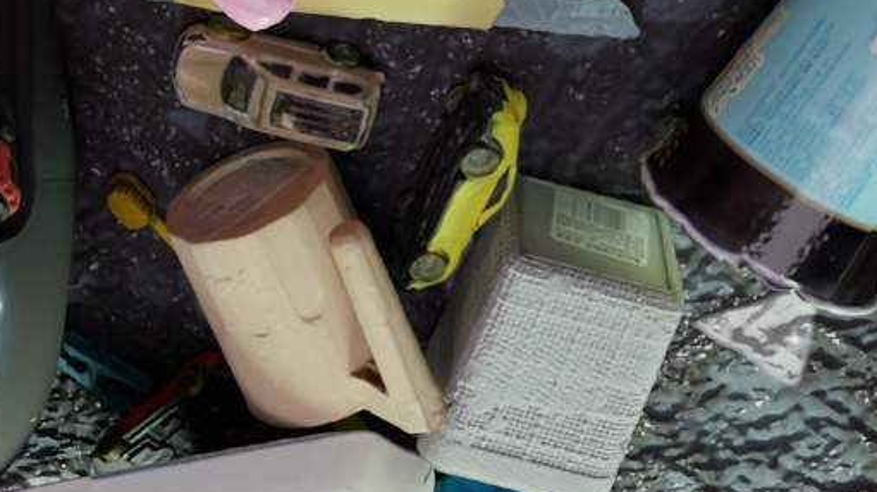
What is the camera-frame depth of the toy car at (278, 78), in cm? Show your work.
Edges: (174, 60), (377, 109)
True span across the view ≈ 9.0 cm
Span in pixels = sqrt((377 - 174)^2 + (109 - 60)^2) = 209 px
Focal length ≈ 1580 px
Distance = focal length * true span / span in pixels = 1580 * 9.0 / 209 = 68.0 cm
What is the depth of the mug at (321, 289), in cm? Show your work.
Edges: (277, 141), (414, 435)
True span across the view ≈ 14.2 cm
Span in pixels = sqrt((414 - 277)^2 + (435 - 141)^2) = 324 px
Distance = focal length * true span / span in pixels = 1580 * 14.2 / 324 = 69.2 cm
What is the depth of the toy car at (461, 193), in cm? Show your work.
Edges: (500, 73), (410, 291)
True span across the view ≈ 10.3 cm
Span in pixels = sqrt((500 - 410)^2 + (291 - 73)^2) = 236 px
Distance = focal length * true span / span in pixels = 1580 * 10.3 / 236 = 69.0 cm
